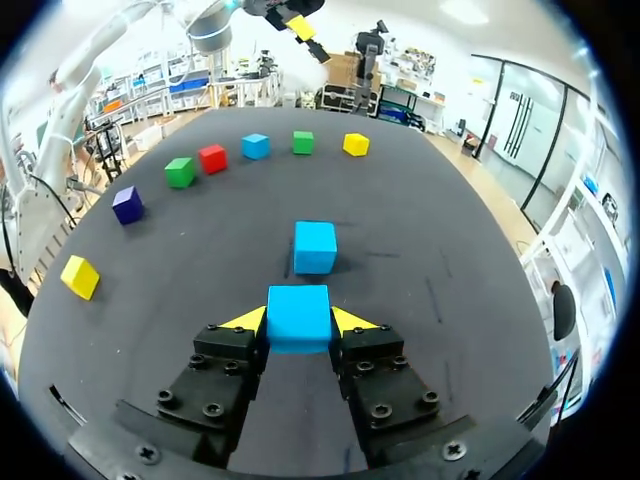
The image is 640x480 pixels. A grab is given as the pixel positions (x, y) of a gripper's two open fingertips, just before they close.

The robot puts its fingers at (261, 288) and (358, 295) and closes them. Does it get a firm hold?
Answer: No

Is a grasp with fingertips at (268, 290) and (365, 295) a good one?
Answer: No

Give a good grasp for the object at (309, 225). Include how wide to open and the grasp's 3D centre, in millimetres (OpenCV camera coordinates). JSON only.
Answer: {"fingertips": [[281, 253], [343, 255]], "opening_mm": 52, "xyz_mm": [5, 18, 174]}

